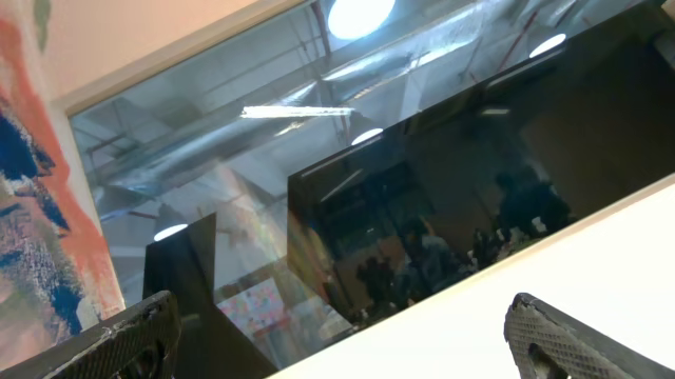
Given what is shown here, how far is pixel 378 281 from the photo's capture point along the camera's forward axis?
0.827m

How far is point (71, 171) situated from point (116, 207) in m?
0.149

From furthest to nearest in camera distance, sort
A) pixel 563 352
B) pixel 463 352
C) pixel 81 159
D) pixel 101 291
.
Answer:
1. pixel 81 159
2. pixel 101 291
3. pixel 463 352
4. pixel 563 352

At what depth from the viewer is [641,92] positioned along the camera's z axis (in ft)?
2.858

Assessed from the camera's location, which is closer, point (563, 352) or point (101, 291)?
point (563, 352)

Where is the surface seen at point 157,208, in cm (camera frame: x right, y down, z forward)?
(-50.1, 5.2, 93.6)

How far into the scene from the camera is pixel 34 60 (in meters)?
0.998

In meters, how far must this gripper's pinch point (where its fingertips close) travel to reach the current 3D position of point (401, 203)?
0.786

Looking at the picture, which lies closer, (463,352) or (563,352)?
(563,352)

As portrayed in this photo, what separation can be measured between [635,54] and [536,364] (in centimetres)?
116.2

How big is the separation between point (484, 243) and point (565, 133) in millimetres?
360

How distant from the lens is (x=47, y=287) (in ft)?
2.307

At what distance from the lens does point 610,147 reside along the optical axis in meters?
0.848

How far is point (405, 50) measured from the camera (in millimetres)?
975

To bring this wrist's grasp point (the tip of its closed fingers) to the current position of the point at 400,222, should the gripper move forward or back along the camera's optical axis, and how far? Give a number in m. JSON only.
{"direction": "forward", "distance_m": 0.759}

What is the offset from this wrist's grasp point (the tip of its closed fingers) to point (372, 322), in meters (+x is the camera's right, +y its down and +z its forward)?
(0.078, 0.280, 0.712)

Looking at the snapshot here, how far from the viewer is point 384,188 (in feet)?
2.885

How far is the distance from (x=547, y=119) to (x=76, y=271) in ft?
3.965

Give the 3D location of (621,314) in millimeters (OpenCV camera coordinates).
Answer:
(605, 267, 727)

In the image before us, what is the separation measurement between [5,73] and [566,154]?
1.462 meters

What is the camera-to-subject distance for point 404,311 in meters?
0.788

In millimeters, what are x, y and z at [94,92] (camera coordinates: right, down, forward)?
(-756, -303, 1043)

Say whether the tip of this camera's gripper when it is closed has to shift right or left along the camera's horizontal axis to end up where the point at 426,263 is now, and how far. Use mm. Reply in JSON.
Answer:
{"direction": "right", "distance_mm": 210}

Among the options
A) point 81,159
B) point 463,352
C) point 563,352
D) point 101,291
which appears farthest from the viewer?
point 81,159

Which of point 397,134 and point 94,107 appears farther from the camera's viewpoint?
point 94,107

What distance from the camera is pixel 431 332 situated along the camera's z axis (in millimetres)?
761

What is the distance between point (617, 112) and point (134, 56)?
1377mm
